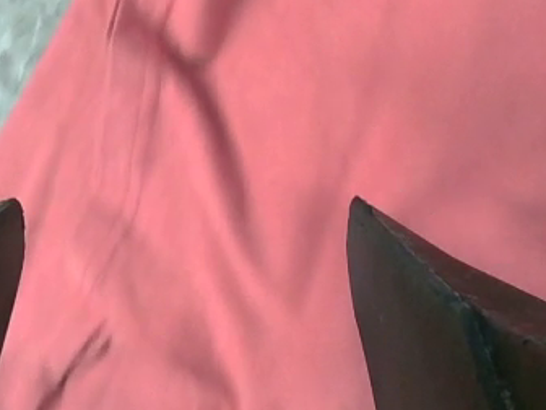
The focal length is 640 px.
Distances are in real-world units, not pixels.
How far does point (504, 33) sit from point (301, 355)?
0.454 feet

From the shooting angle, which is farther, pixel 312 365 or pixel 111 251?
pixel 111 251

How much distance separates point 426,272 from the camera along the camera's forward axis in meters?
0.103

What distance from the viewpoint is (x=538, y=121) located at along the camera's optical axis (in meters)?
0.211

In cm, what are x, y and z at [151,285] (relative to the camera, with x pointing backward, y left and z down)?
(-28.1, 5.3, 3.5)

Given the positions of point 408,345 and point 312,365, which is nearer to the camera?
point 408,345

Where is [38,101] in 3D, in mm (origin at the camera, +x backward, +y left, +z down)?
(-294, 113, -49)

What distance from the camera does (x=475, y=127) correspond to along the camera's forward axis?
21.9cm

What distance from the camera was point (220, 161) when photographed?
25.9 cm

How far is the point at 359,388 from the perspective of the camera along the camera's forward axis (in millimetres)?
249

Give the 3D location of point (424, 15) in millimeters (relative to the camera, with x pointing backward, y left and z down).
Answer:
(-219, -52, -65)

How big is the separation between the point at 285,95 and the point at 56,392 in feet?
0.615

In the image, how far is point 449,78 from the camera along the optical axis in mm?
219

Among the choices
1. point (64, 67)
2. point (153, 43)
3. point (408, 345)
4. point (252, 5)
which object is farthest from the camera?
point (64, 67)

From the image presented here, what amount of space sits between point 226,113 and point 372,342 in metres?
0.144

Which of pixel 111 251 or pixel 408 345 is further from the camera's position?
pixel 111 251

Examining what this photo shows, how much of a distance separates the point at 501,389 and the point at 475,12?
16.6 centimetres

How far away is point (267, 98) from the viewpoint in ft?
0.809

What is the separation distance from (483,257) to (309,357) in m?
0.076

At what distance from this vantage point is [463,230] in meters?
0.225

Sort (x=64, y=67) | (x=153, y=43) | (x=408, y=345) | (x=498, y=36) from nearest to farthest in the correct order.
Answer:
(x=408, y=345), (x=498, y=36), (x=153, y=43), (x=64, y=67)

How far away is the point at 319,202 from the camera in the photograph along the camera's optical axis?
0.245m

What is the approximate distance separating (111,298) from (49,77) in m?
0.107
